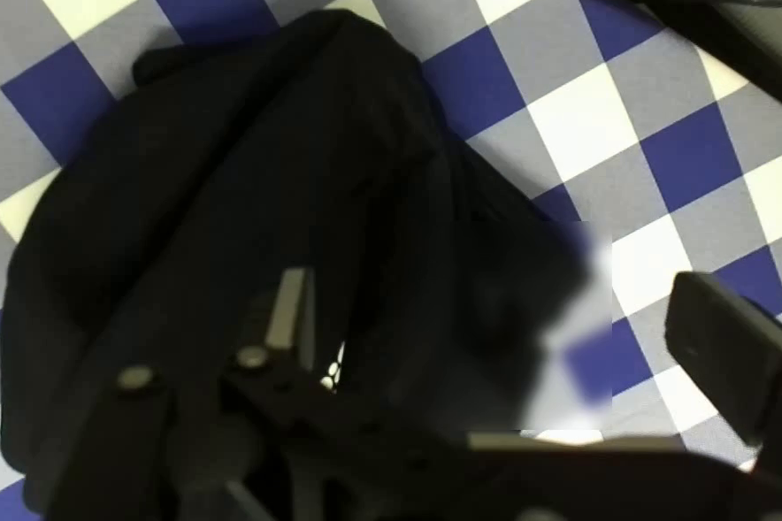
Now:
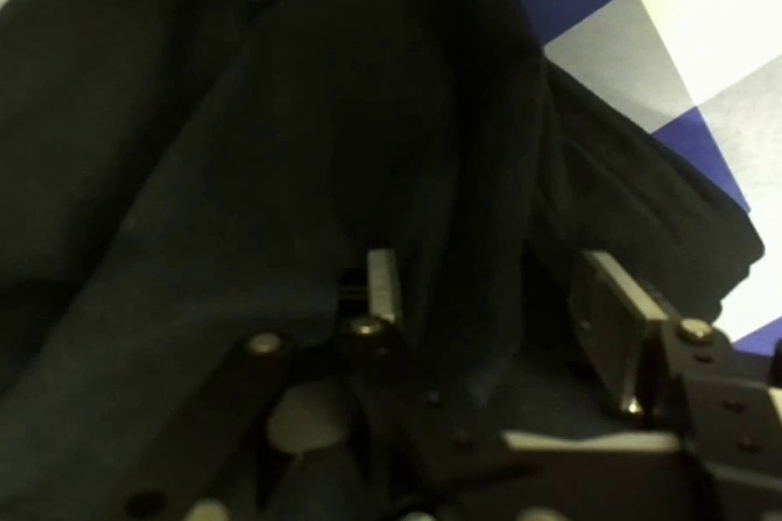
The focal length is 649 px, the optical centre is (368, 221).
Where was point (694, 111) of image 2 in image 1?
[561, 185]
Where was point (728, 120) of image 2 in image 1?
[582, 192]
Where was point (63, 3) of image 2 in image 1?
[168, 94]
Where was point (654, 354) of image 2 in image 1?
on the gripper
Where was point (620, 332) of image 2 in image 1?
on the gripper
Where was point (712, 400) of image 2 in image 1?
on the gripper
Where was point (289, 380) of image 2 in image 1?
on the gripper
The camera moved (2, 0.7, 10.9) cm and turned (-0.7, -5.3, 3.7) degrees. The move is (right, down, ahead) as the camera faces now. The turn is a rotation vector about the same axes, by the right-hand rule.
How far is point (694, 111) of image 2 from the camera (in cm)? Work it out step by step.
In image 1: (561, 185)
Lens distortion: small
Corrected for the turn = (561, 185) rotated by (0.7, 5.3, -3.7) degrees = (625, 161)
Disparity in x = 625 - 694 = -69 px
Pixels from centre = 625 - 368 = 257 px
Depth = (focal length * move right - pixels from centre * move ahead) / disparity = (649 * 2 - 257 * 10.9) / (-69) = (1298 - 2801.3) / (-69) = -1503.3 / (-69) = 21.8 cm
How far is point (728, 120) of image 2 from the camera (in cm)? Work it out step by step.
In image 1: (582, 192)
Lens distortion: small
Corrected for the turn = (582, 192) rotated by (0.7, 5.3, -3.7) degrees = (648, 167)
Disparity in x = 648 - 728 = -80 px
Pixels from centre = 648 - 368 = 280 px
Depth = (focal length * move right - pixels from centre * move ahead) / disparity = (649 * 2 - 280 * 10.9) / (-80) = (1298 - 3052) / (-80) = -1754 / (-80) = 21.9 cm
